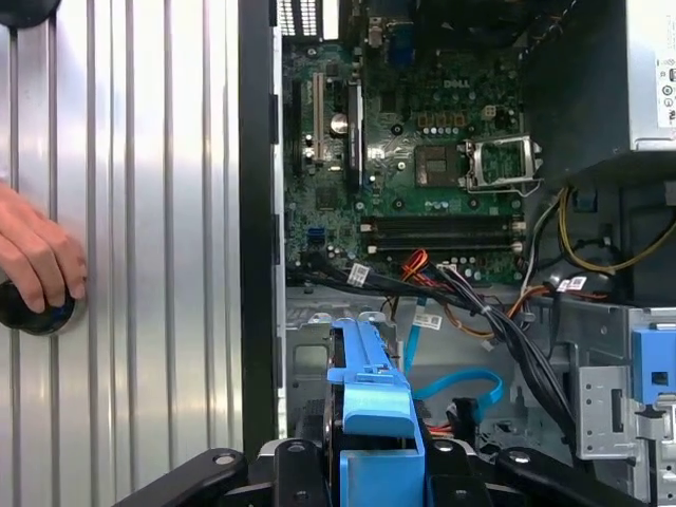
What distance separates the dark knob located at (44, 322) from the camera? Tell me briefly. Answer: It's about 39.2 centimeters away.
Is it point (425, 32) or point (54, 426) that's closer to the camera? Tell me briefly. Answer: Point (425, 32), I think.
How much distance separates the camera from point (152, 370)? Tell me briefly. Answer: That's 42.9 centimeters.
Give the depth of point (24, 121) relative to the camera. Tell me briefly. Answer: Maybe 43.2 centimeters.
